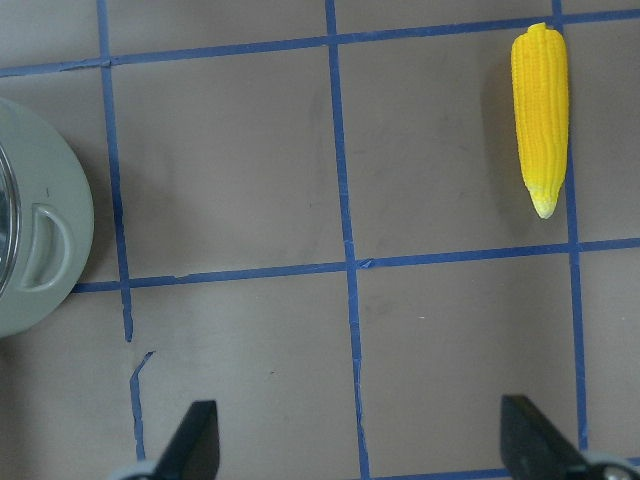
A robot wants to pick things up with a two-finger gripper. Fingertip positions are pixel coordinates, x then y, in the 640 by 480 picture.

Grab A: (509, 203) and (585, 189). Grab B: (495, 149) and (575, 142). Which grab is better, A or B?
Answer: B

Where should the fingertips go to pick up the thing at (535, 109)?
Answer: [[495, 128], [576, 105]]

